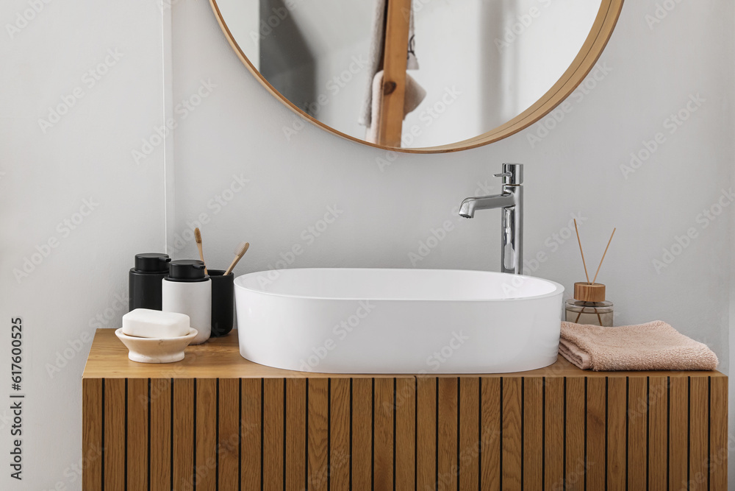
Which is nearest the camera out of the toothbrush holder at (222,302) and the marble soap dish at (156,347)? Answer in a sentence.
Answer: In this photo, of the toothbrush holder at (222,302) and the marble soap dish at (156,347), the one closer to the camera is the marble soap dish.
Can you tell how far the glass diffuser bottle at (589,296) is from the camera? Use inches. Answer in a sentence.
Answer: From the lens, the glass diffuser bottle at (589,296) is about 55.7 inches away.
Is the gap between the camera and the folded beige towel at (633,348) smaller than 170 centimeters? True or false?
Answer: true
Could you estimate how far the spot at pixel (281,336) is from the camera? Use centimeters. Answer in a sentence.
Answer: The spot at pixel (281,336) lies at roughly 117.8 centimeters from the camera.
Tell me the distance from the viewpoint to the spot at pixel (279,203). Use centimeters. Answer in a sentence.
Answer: From the viewpoint of this photo, the spot at pixel (279,203) is 151.2 centimeters away.
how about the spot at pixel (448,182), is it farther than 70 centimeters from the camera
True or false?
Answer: true
